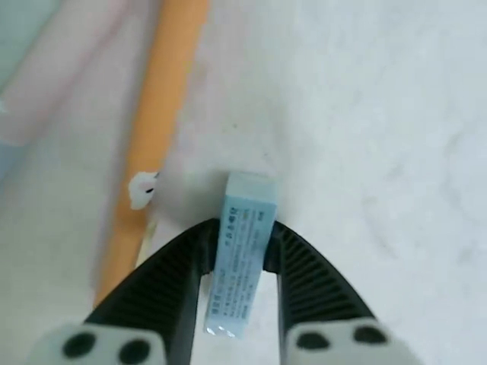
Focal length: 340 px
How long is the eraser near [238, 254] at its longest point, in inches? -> 2.7
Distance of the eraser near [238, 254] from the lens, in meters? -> 0.125
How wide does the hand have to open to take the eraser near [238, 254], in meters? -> 0.018
